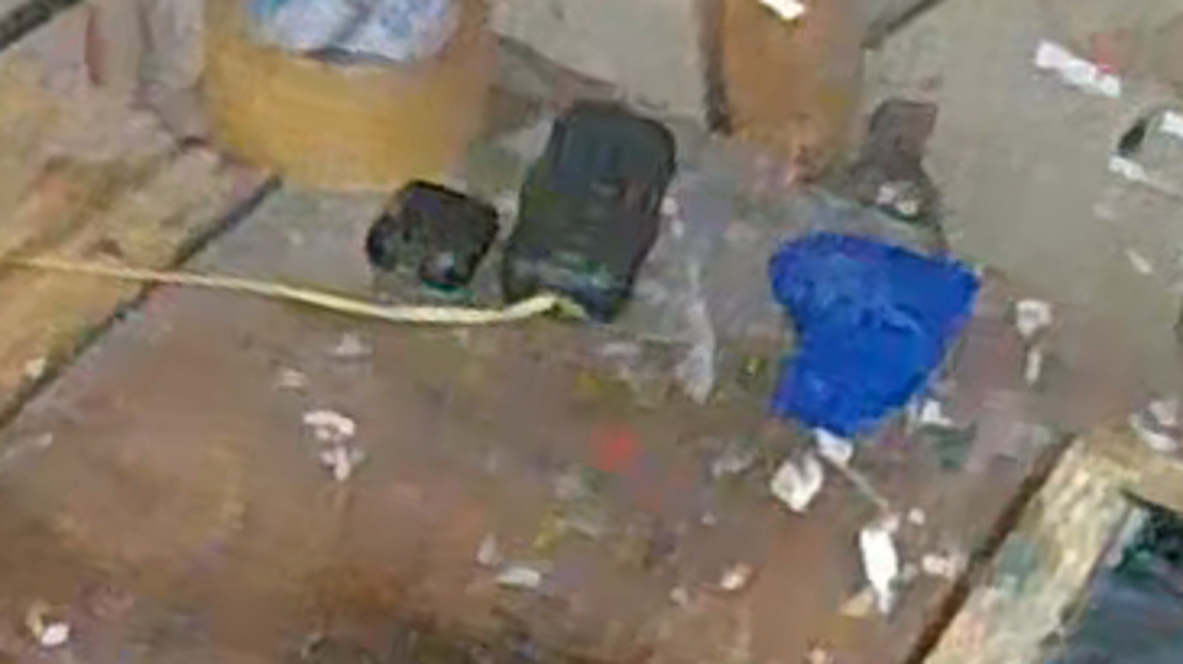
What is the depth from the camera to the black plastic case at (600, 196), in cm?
85.4
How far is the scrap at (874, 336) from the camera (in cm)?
82.9
